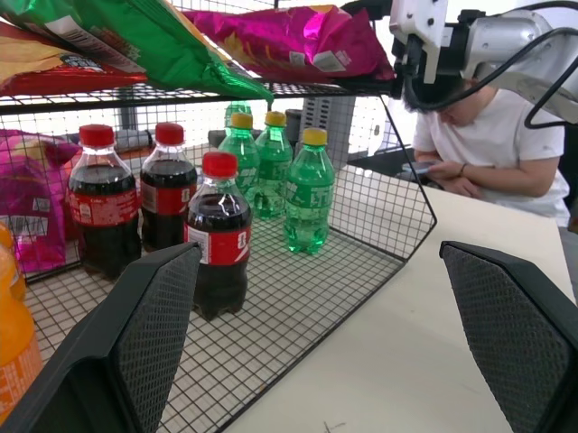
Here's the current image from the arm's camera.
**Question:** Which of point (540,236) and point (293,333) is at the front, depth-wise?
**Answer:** Point (293,333)

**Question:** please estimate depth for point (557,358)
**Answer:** 2.4 in

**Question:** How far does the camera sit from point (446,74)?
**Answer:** 13.4 in

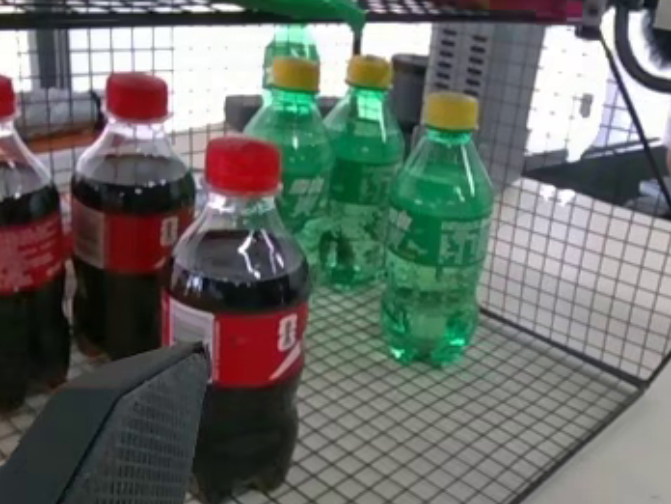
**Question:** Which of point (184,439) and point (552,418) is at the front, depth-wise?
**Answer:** Point (184,439)

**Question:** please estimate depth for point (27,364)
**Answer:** 14.1 in

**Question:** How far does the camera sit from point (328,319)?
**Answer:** 19.3 in

